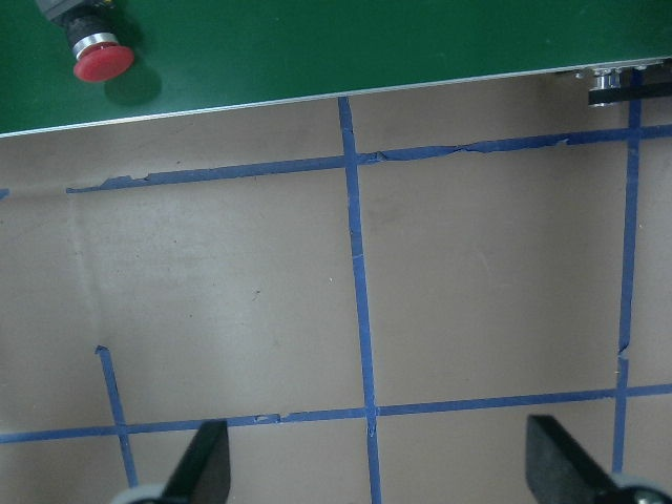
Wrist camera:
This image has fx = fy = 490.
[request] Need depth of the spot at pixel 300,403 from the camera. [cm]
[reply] 47.1 centimetres, roughly.
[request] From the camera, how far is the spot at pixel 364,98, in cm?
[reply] Close to 40.5 centimetres.
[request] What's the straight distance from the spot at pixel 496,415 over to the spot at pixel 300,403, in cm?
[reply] Somewhere around 18.8 centimetres.
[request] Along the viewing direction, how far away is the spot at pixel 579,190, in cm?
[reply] The camera is 41.9 centimetres from the spot at pixel 579,190.
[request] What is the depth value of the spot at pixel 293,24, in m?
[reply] About 0.327 metres.
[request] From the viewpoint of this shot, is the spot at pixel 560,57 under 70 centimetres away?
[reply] yes
